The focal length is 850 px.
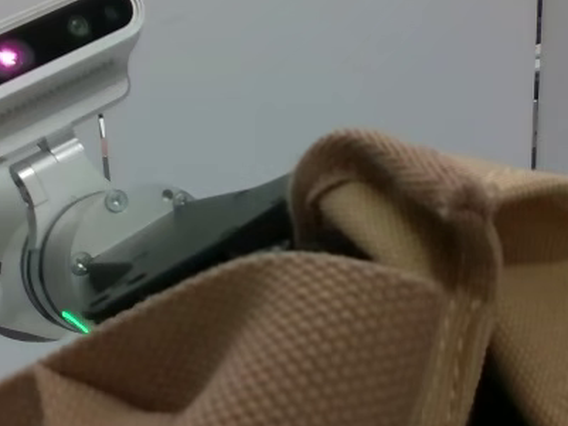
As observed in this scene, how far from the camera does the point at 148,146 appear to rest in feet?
2.465

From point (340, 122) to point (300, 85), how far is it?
0.168ft

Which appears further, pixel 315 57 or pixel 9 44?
pixel 315 57

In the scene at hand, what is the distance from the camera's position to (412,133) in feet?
2.656

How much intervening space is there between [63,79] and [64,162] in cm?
3.1

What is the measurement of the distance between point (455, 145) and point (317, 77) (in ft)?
0.498

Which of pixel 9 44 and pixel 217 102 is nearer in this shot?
pixel 9 44

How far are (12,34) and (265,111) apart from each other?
0.507 m

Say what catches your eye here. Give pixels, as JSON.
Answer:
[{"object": "tan fabric", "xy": [354, 388]}]

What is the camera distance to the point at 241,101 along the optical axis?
762 mm

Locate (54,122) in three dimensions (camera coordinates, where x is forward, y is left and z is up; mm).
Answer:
(293, 79, 31)

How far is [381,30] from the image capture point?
77.8 centimetres

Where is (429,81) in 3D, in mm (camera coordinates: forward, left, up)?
(801, -134, 121)

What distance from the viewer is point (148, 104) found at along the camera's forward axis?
0.743 meters

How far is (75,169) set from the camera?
300 mm

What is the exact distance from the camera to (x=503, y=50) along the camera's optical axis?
31.91 inches

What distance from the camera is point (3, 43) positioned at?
0.267m
